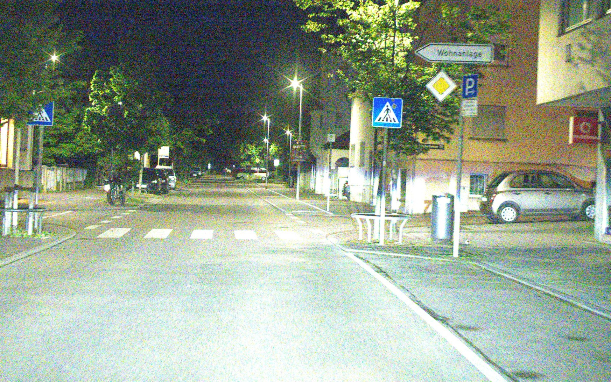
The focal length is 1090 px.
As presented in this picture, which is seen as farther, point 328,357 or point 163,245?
point 163,245

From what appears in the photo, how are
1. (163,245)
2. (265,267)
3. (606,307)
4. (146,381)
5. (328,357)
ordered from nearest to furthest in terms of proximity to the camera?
1. (146,381)
2. (328,357)
3. (606,307)
4. (265,267)
5. (163,245)

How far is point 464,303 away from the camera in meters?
13.0

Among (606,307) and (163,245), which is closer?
(606,307)

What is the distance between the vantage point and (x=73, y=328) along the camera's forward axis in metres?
10.3

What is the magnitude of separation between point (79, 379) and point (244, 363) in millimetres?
1404

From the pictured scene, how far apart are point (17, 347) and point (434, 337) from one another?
3744mm

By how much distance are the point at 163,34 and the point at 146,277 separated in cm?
3269

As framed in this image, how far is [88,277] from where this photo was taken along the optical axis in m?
15.0

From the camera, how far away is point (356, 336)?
1018cm

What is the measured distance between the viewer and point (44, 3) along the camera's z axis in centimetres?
2303

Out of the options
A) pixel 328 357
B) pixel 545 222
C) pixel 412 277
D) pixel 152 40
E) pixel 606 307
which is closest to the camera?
pixel 328 357

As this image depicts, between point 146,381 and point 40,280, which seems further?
point 40,280

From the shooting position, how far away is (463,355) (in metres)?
9.23

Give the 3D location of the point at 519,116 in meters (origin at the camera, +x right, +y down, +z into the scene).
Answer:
(7.76, -2.51, 39.15)

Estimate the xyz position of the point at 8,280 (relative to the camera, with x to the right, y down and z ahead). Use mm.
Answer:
(-3867, 1223, 14311)

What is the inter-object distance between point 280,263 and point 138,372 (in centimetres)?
965

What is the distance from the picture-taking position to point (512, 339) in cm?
1017

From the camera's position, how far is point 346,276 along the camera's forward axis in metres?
15.9

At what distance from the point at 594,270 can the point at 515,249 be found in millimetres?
4255

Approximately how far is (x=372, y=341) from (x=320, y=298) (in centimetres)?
333

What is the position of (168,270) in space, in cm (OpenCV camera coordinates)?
(-203, 124, 1640)

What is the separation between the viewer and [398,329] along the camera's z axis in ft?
34.9
